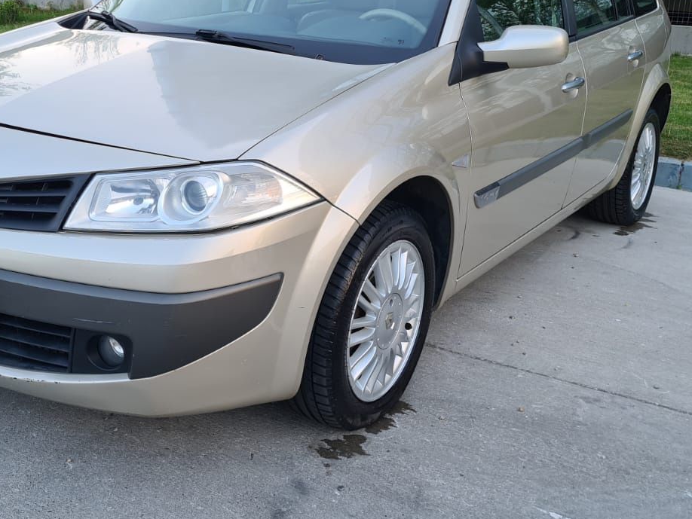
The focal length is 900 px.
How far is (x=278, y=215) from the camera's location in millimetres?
2188

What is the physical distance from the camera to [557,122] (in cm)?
358

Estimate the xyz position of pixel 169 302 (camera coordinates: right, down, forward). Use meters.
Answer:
(-0.41, 0.10, 2.06)

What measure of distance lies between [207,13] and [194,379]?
1.59 m

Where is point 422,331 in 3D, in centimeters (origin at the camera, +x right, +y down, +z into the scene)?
(24, 22, 289)

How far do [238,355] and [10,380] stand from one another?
0.57 m

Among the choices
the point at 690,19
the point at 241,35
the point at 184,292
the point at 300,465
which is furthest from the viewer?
the point at 690,19

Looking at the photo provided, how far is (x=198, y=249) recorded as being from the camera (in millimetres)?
2073

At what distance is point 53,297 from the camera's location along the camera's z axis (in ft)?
6.79

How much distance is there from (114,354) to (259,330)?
0.36 m

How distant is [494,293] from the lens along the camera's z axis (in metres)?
3.95

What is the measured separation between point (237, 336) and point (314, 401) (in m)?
0.44

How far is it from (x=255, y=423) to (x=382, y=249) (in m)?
0.65

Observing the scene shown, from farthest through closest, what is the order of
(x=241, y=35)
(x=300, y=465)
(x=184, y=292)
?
(x=241, y=35) → (x=300, y=465) → (x=184, y=292)

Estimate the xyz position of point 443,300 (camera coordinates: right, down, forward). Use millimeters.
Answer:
(323, 134, 3069)

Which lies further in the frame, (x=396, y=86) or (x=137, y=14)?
(x=137, y=14)

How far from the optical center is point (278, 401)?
2.62 m

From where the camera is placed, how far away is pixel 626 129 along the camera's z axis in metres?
4.52

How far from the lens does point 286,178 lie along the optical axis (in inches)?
87.3

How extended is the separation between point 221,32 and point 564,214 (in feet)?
6.01

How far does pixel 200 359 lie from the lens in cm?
216

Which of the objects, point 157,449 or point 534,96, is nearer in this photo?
point 157,449

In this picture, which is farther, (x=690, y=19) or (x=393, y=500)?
(x=690, y=19)
